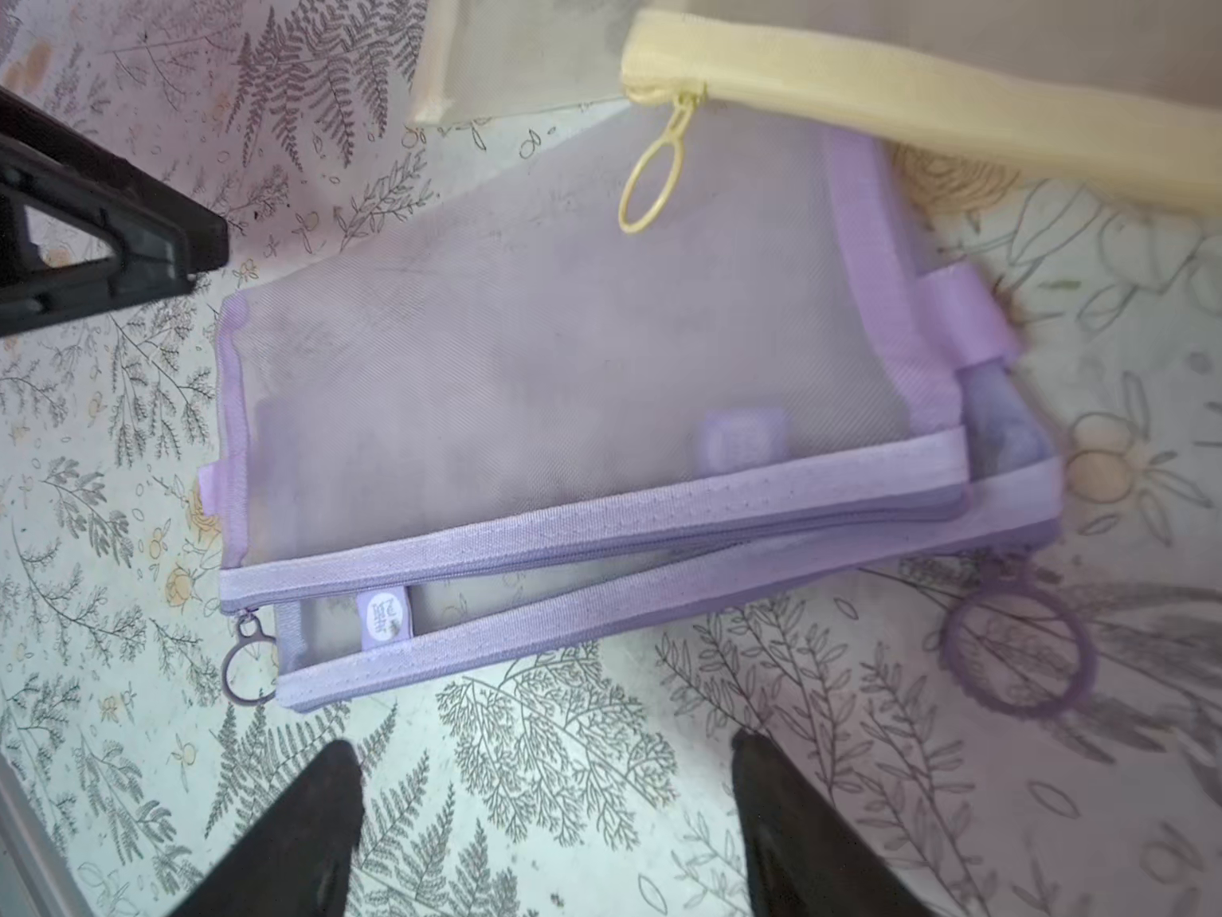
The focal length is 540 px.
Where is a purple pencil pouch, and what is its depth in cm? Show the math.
Pixel: (574, 388)
Endpoints: (200, 471), (988, 290)
Span in the image = √((988 - 200)² + (471 - 290)²) = 809 px
Actual span ≈ 27.5 cm
Distance = focal length · actual span / span in the image = 540 · 27.5 / 809 = 18.4 cm
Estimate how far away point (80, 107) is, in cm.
35.0
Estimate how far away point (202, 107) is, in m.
0.282
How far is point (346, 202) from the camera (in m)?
0.224
